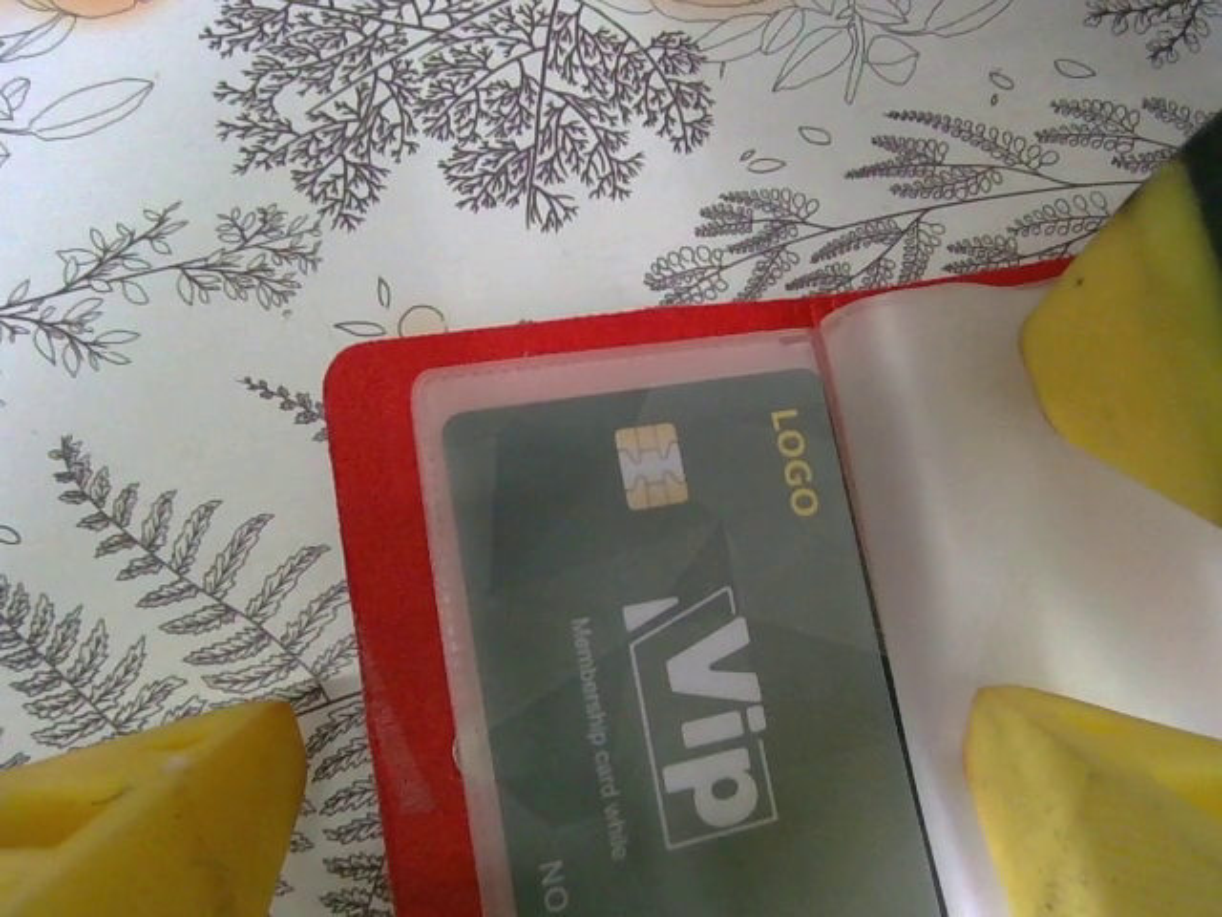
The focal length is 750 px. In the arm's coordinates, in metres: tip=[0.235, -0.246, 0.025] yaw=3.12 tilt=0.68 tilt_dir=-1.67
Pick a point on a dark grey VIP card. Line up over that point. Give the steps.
Dark grey VIP card: pixel (667, 650)
Where the gripper would land: (629, 727)
Error right in the image ≈ 0.006 m
Error up in the image ≈ 0.010 m
Image right, in the arm's axes = (cos(yaw), sin(yaw)) = (cos(3.12), sin(3.12)) = (-1.000, 0.022)
Image up, in the arm's axes = (-sin(yaw), cos(yaw)) = (-0.022, -1.000)
Move = error right × image right + error up × image up = 0.006 × (-1.000, 0.022) + 0.010 × (-0.022, -1.000) = (-0.006, -0.010) m
Target = tip + move = (0.235, -0.246) + (-0.006, -0.010) = (0.229, -0.256) m
Distance to move = √((-0.006)² + (-0.010)²) = 0.012 m
Lined up to begin with (within 0.02 m)? 0.012 < 0.02, so yes
